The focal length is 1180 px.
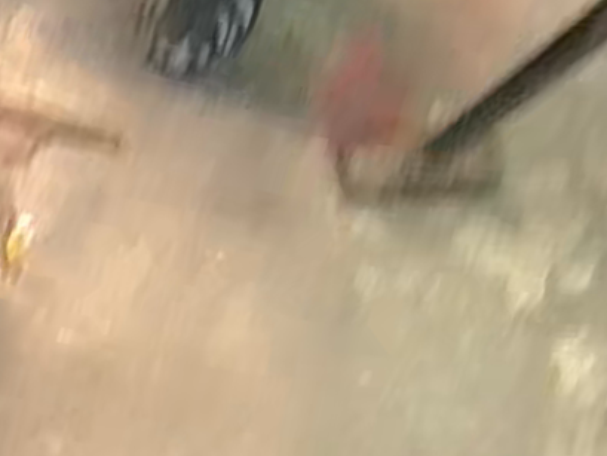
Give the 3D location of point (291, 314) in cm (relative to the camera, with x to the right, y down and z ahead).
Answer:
(-1.2, 8.8, 120.9)

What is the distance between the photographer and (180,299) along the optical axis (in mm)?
1191

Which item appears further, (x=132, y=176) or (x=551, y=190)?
(x=551, y=190)

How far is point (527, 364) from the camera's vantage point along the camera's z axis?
4.129ft

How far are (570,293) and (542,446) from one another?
0.17 metres

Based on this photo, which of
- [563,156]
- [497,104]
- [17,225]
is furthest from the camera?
[563,156]

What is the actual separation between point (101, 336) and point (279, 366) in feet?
0.60

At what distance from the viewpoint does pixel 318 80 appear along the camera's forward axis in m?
1.24

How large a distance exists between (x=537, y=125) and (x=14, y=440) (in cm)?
66.2

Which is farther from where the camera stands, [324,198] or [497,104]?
[324,198]

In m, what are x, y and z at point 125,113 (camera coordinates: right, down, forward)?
(-0.183, -0.117, 1.215)

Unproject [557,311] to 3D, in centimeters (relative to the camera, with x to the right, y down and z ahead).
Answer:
(28.2, 9.3, 132.6)

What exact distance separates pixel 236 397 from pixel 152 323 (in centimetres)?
11.5

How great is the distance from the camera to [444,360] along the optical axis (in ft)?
4.10

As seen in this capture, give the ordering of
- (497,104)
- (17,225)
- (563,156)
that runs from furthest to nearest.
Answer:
(563,156)
(17,225)
(497,104)

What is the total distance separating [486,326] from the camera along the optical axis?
1.26m

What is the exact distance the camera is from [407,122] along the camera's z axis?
1.25m

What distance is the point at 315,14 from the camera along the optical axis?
123.1cm

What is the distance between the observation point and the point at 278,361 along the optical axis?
1.21 metres

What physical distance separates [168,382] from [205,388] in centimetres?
3.9

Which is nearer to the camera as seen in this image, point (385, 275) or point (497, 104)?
point (497, 104)

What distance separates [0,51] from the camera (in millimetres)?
1194

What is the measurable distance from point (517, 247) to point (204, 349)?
0.35m
